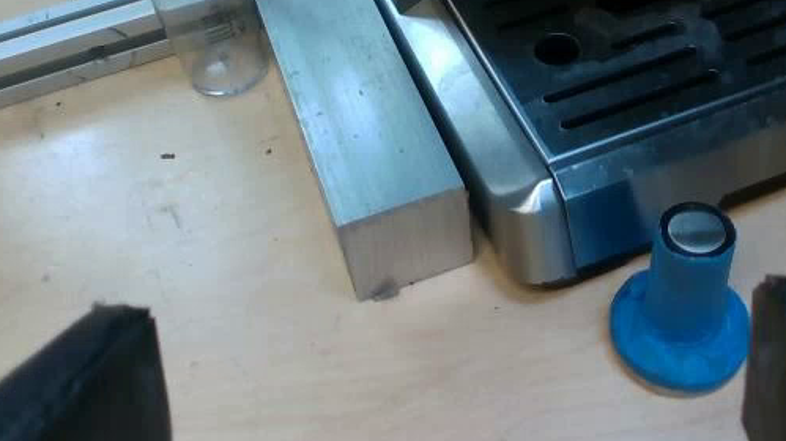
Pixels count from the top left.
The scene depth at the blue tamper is 12.7 in.
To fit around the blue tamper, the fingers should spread 1.8 in.
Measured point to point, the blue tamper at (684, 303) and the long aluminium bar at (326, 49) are 7.3 in apart.
